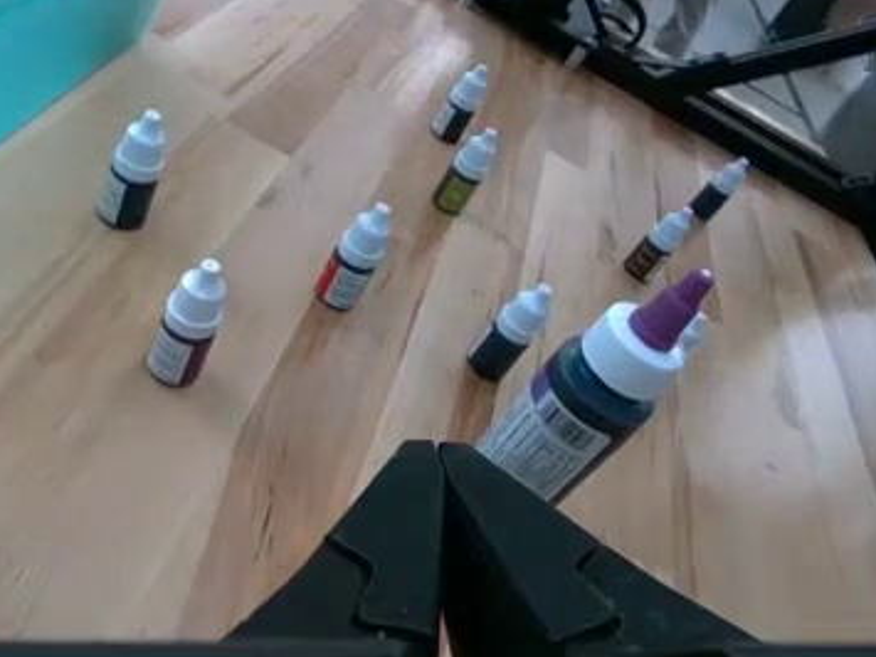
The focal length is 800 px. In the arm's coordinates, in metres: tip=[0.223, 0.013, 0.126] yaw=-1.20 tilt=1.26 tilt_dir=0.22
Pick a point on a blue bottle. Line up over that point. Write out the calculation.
Blue bottle: at (578, 411)
Going straight down, the gripper lands: below the picture
Error right in the picture ≈ 0.078 m
Error up in the picture ≈ 0.098 m
Picture right, in the arm's axes = (cos(yaw), sin(yaw)) = (cos(-1.20), sin(-1.20)) = (0.362, -0.932)
Picture up, in the arm's axes = (-sin(yaw), cos(yaw)) = (0.932, 0.362)
Move = error right × picture right + error up × picture up = 0.078 × (0.362, -0.932) + 0.098 × (0.932, 0.362) = (0.120, -0.037) m
Target = tip + move = (0.223, 0.013) + (0.120, -0.037) = (0.343, -0.024) m
Length of the move = √(0.120² + (-0.037)²) = 0.126 m
Lined up before moving (within 0.02 m)? 0.126 ≥ 0.02, so no
